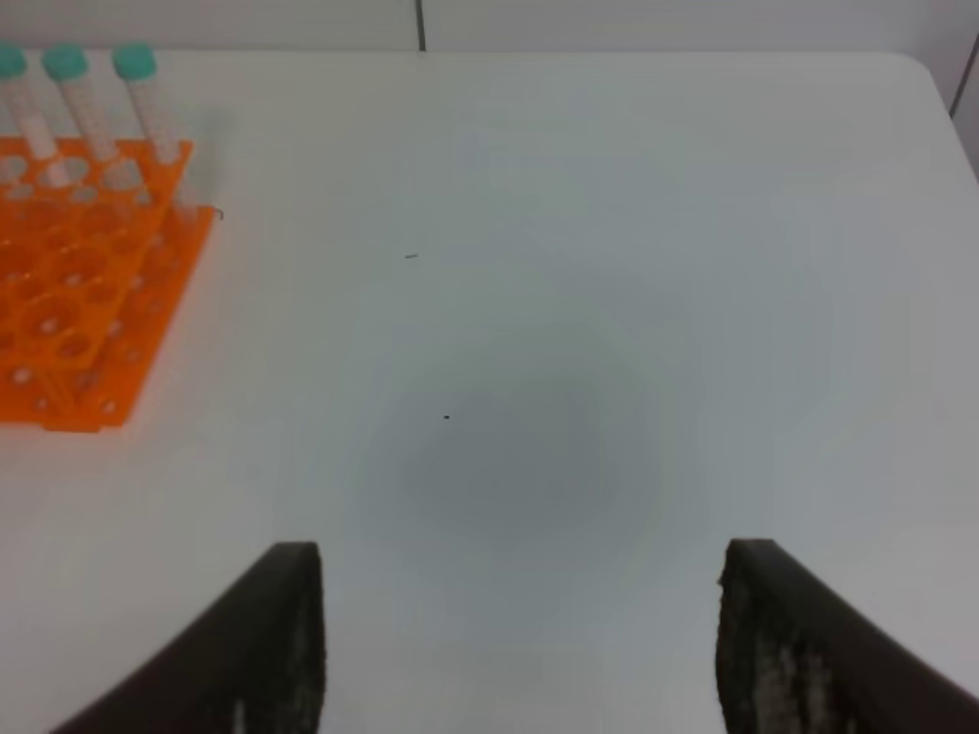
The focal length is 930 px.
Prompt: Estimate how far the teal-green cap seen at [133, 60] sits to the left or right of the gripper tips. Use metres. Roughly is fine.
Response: Left by 0.17 m.

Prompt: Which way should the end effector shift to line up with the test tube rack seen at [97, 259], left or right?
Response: Left.

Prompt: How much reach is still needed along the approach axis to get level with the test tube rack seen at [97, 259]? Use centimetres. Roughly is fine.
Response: Roughly 35 cm.

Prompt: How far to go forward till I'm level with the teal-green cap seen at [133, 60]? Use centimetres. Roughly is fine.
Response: Roughly 40 cm.

